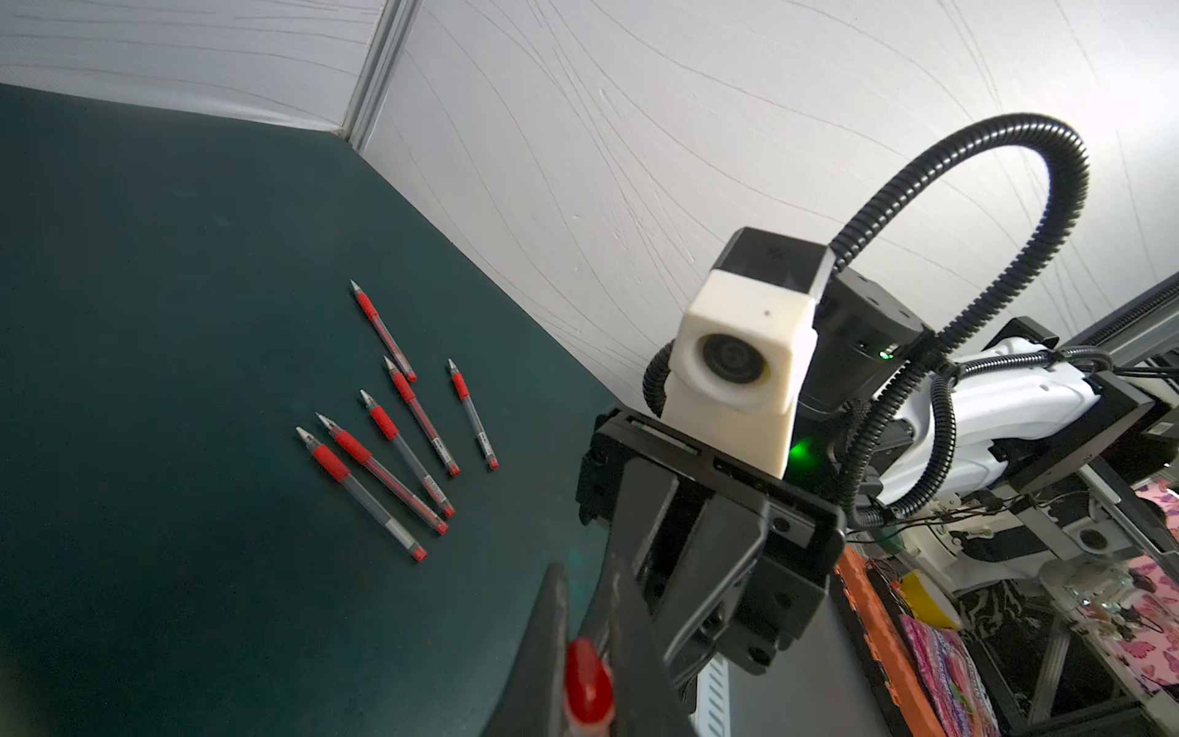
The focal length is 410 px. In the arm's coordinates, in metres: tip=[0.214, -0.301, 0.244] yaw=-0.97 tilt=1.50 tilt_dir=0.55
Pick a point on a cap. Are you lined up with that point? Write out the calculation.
Cap: pixel (589, 683)
Going straight down, the gripper lands: below the picture
Error right in the picture ≈ -0.004 m
Error up in the picture ≈ -0.022 m, ignoring height (the point only appears above the landing spot because of the viewpoint)
Picture right, in the arm's axes = (cos(yaw), sin(yaw)) = (cos(-0.97), sin(-0.97)) = (0.565, -0.825)
Picture up, in the arm's axes = (-sin(yaw), cos(yaw)) = (0.825, 0.565)
Move = error right * picture right + error up * picture up = -0.004 * (0.565, -0.825) + (-0.022) * (0.825, 0.565) = (-0.020, -0.009) m
Goal = tip + move = (0.214, -0.301) + (-0.020, -0.009) = (0.194, -0.310) m
Length of the move = sqrt((-0.020)^2 + (-0.009)^2) = 0.022 m
Lined up (within 0.02 m)? 0.022 >= 0.02, so no
